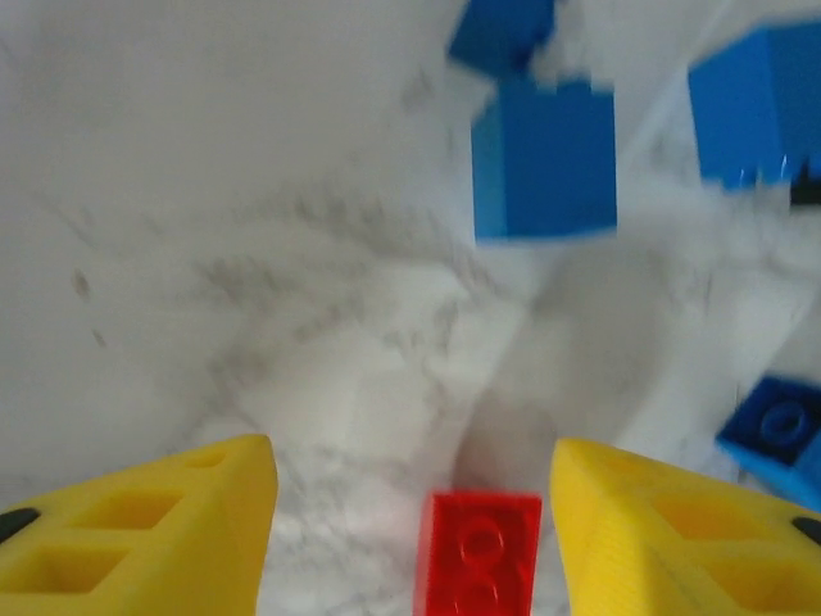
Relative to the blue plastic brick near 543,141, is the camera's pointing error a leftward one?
yes

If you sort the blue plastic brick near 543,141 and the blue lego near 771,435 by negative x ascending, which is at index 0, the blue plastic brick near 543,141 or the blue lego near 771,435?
the blue lego

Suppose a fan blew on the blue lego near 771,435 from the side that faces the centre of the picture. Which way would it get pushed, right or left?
right

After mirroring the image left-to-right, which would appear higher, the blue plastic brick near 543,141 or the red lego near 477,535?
the blue plastic brick

